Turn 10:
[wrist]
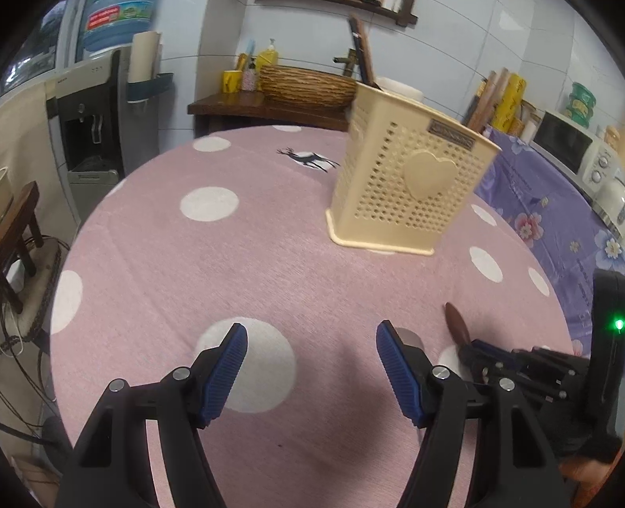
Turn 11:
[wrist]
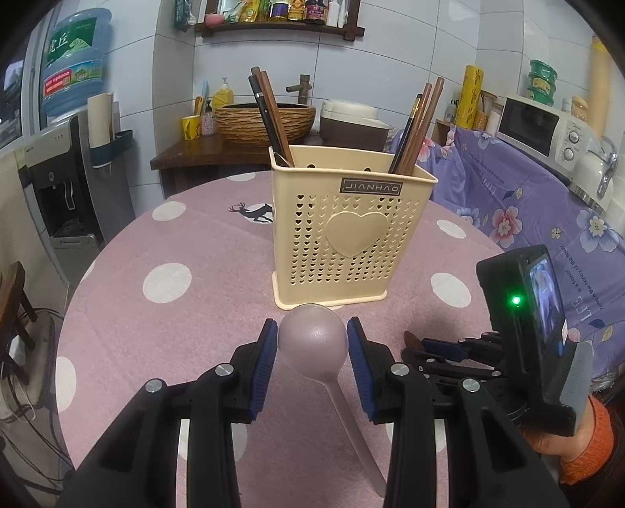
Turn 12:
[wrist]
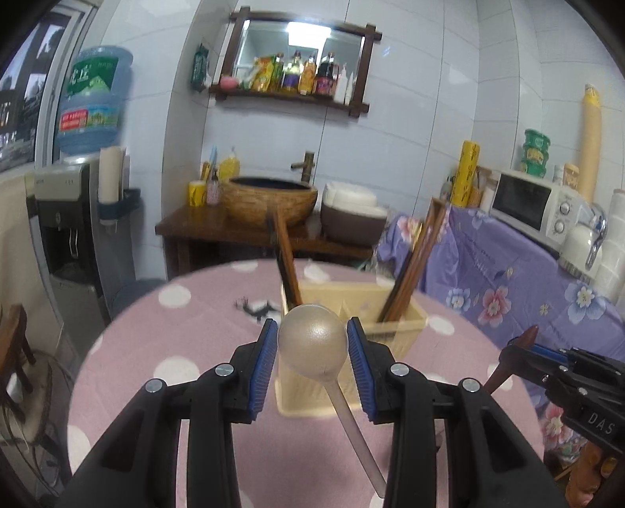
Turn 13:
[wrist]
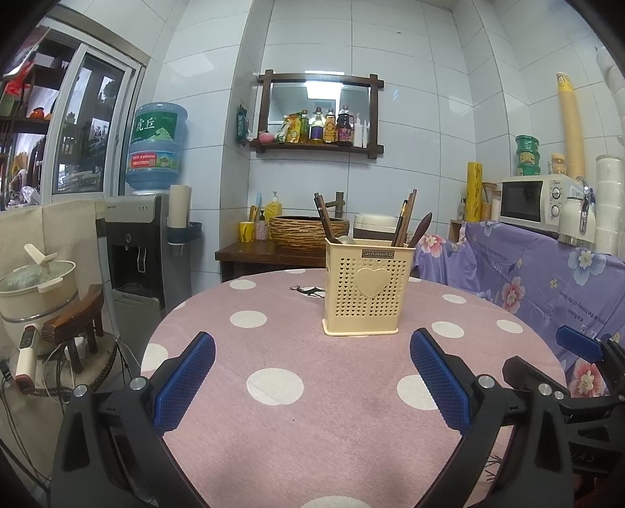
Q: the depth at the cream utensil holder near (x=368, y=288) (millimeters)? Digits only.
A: 374
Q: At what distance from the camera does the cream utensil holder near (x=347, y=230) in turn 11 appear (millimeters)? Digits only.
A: 202
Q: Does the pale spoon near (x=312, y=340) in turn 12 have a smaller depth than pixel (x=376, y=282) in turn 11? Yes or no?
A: Yes.
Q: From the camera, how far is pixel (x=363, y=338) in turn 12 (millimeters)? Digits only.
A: 101
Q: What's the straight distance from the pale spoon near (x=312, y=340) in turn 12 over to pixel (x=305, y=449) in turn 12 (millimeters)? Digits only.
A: 198
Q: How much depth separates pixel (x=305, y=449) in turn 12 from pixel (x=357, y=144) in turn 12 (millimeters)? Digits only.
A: 922
